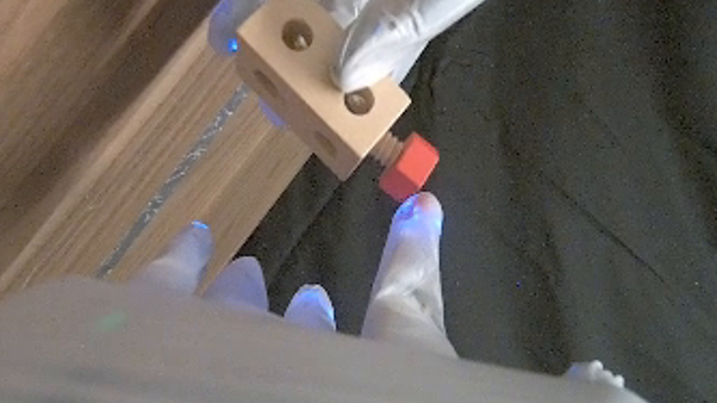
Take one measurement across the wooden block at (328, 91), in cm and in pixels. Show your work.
Physical size ≈ 6.0 cm
Edges: (254, 15), (377, 142)
Apparent size = √((377 − 254)² + (142 − 15)²) = 177 px
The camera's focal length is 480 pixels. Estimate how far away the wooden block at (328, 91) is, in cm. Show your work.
Distance = focal length × physical size ÷ apparent size = 480 × 6.0 ÷ 177 = 16.3 cm
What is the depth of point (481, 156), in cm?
62.8
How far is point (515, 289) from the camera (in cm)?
60.3
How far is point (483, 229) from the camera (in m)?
0.613
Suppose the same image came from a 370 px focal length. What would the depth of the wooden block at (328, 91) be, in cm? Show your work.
Distance = focal length × physical size ÷ apparent size = 370 × 6.0 ÷ 177 = 12.5 cm
